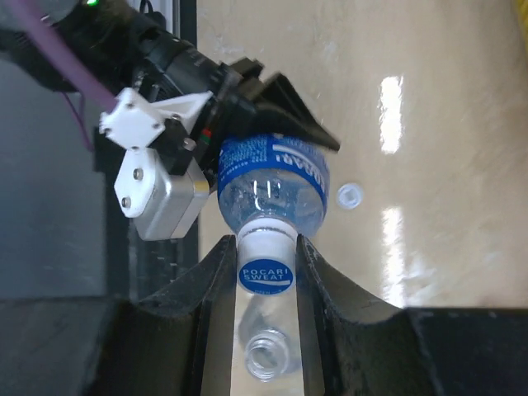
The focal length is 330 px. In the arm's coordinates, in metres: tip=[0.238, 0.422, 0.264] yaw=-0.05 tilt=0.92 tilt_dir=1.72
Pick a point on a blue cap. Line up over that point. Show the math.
Blue cap: at (266, 277)
Going straight down, the gripper lands at: (267, 241)
Error right in the image ≈ 0.004 m
Error up in the image ≈ -0.013 m
Image right, in the arm's axes = (cos(yaw), sin(yaw)) = (cos(-0.05), sin(-0.05)) = (0.999, -0.050)
Image up, in the arm's axes = (-sin(yaw), cos(yaw)) = (0.050, 0.999)
Move = error right × image right + error up × image up = 0.004 × (0.999, -0.050) + (-0.013) × (0.050, 0.999) = (0.003, -0.013) m
Target = tip + move = (0.238, 0.422) + (0.003, -0.013) = (0.241, 0.409) m
Length of the move = √(0.003² + (-0.013)²) = 0.013 m
Lined up before moving (within 0.02 m)? 0.013 < 0.02, so yes
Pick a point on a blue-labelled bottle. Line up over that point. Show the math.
Blue-labelled bottle: at (273, 177)
Going straight down, the gripper lands at: (267, 241)
Error right in the image ≈ -0.001 m
Error up in the image ≈ 0.031 m
Image right, in the arm's axes = (cos(yaw), sin(yaw)) = (cos(-0.05), sin(-0.05)) = (0.999, -0.050)
Image up, in the arm's axes = (-sin(yaw), cos(yaw)) = (0.050, 0.999)
Move = error right × image right + error up × image up = -0.001 × (0.999, -0.050) + 0.031 × (0.050, 0.999) = (0.001, 0.031) m
Target = tip + move = (0.238, 0.422) + (0.001, 0.031) = (0.239, 0.453) m
Length of the move = √(0.001² + 0.031²) = 0.031 m
Lined up before moving (within 0.02 m)? 0.031 ≥ 0.02, so no
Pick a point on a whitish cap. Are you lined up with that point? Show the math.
Whitish cap: at (350, 195)
Going straight down, the gripper lands at: (267, 241)
Error right in the image ≈ 0.033 m
Error up in the image ≈ 0.029 m
Image right, in the arm's axes = (cos(yaw), sin(yaw)) = (cos(-0.05), sin(-0.05)) = (0.999, -0.050)
Image up, in the arm's axes = (-sin(yaw), cos(yaw)) = (0.050, 0.999)
Move = error right × image right + error up × image up = 0.033 × (0.999, -0.050) + 0.029 × (0.050, 0.999) = (0.034, 0.027) m
Target = tip + move = (0.238, 0.422) + (0.034, 0.027) = (0.272, 0.449) m
Length of the move = √(0.034² + 0.027²) = 0.043 m
Lined up (within 0.02 m)? 0.043 ≥ 0.02, so no
